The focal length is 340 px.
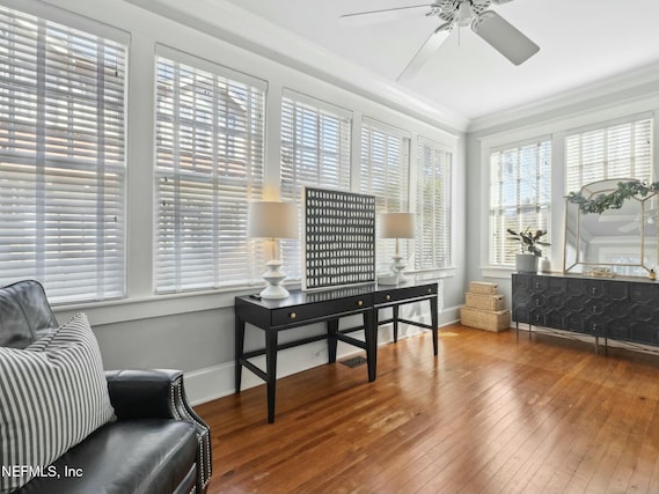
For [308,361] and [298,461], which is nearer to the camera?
[298,461]

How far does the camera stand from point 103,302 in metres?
2.01

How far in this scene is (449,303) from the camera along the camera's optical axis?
4.71m

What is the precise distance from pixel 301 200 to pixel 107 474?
2.24 m

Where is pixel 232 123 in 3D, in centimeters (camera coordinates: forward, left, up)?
(255, 73, 93)

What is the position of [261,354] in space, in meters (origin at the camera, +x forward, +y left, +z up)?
(2.63, 0.53, -0.83)

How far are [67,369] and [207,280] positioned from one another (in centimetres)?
135

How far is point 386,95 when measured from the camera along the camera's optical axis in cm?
374

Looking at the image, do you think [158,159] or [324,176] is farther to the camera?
[324,176]

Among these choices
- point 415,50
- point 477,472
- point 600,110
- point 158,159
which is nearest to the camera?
point 477,472

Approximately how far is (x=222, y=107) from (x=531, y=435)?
9.69 ft

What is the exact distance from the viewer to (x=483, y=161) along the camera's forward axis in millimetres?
4806

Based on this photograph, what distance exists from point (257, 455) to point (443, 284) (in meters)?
3.39

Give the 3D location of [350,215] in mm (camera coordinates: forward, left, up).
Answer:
(3161, -190, 289)

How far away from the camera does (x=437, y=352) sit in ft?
11.3

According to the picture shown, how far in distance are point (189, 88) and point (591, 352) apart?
4422 mm

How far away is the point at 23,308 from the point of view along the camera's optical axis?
1347mm

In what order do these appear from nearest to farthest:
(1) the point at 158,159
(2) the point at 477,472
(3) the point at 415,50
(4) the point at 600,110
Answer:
(2) the point at 477,472
(1) the point at 158,159
(3) the point at 415,50
(4) the point at 600,110

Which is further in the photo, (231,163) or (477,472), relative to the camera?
(231,163)

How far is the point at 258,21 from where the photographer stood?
2558 millimetres

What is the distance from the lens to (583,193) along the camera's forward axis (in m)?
3.89

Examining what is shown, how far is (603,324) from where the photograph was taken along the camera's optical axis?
341 centimetres

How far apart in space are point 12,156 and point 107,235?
1.91ft
